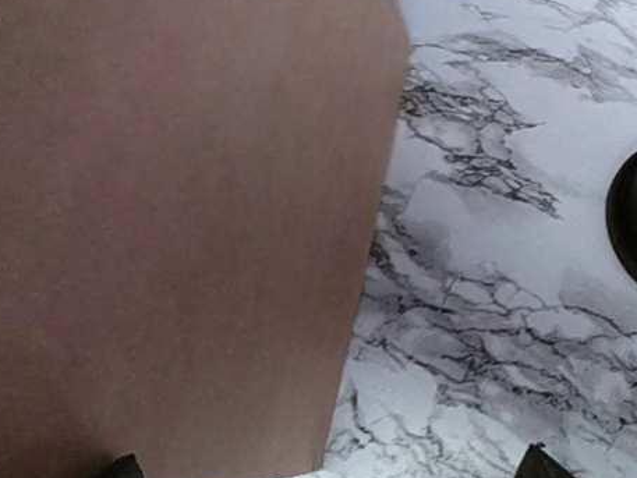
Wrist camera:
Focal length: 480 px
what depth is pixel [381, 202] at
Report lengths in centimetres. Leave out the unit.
25.6
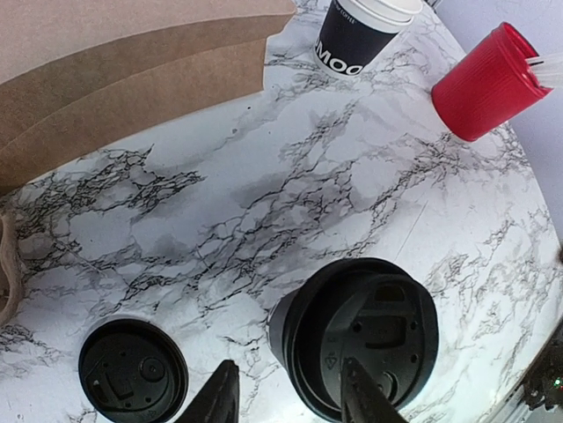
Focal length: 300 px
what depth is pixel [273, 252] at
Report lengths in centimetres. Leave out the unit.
24.8
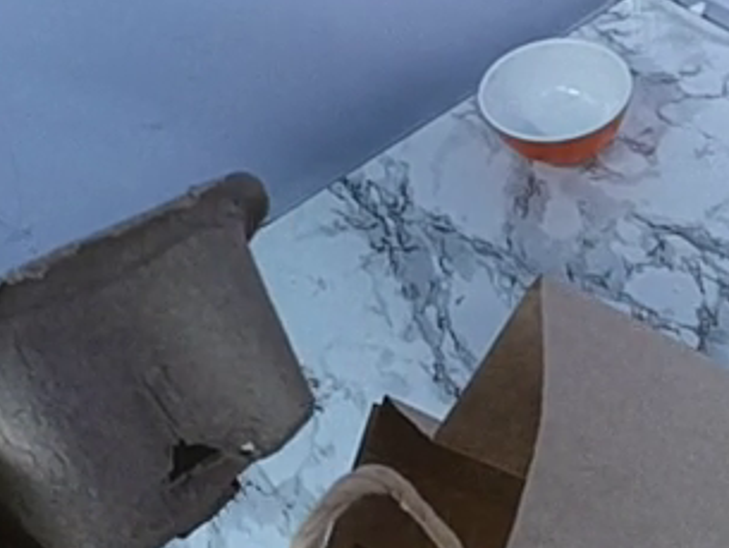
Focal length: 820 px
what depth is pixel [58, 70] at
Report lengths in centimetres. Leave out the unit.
56.6
